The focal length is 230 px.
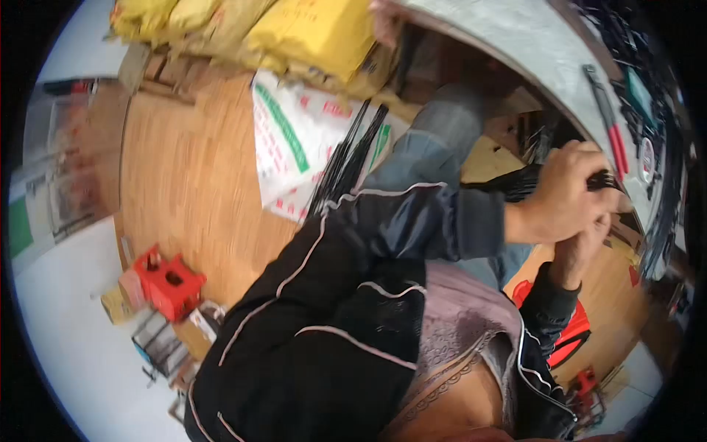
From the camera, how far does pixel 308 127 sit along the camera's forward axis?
0.964m

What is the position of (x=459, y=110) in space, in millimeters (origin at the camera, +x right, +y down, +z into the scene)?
(189, -200, 352)

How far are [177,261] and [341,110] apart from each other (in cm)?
171.3

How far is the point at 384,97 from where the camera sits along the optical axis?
892 millimetres

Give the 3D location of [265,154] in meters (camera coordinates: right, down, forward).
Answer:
(-0.455, -0.320, 1.025)

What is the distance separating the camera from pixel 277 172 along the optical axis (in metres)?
1.049

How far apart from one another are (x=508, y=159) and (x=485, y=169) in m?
0.158

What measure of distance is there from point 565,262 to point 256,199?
126.6 centimetres

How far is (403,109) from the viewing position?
2.904 feet

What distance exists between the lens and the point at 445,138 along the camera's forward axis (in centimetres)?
36.2

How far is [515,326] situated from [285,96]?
1.129m

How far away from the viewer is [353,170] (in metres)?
0.985

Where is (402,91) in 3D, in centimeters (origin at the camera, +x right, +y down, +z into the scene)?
(19.9, -56.5, 87.4)

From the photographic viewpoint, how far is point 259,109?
96.1 cm

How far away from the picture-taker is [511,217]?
0.547ft

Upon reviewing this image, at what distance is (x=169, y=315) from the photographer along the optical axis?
114.6 cm

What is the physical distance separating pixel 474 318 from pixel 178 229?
6.305 ft
